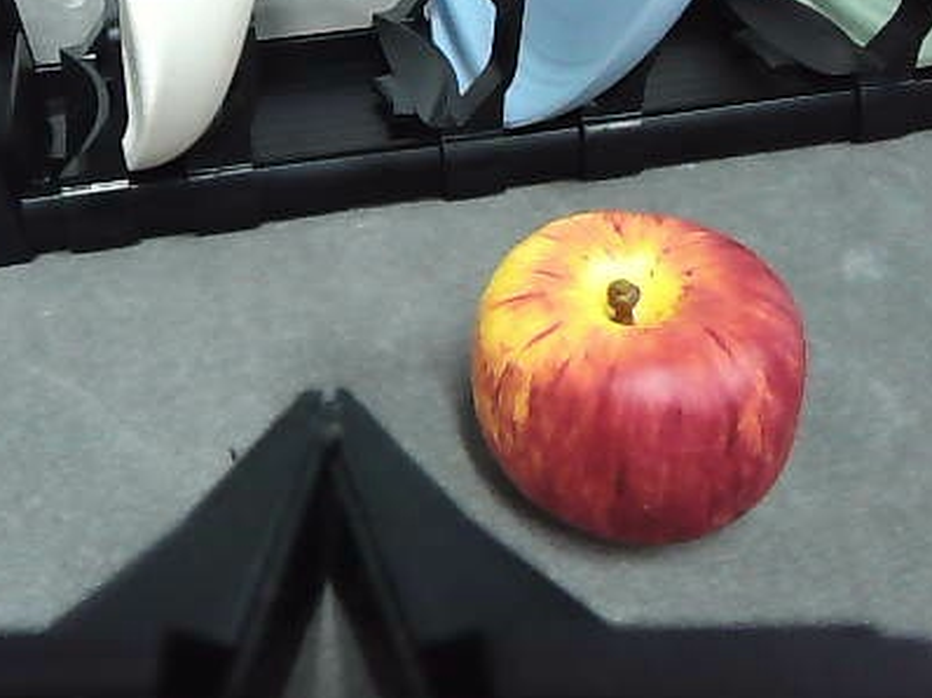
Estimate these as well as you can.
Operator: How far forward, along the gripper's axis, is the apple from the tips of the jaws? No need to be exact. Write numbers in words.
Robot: nine centimetres
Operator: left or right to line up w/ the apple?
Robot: right
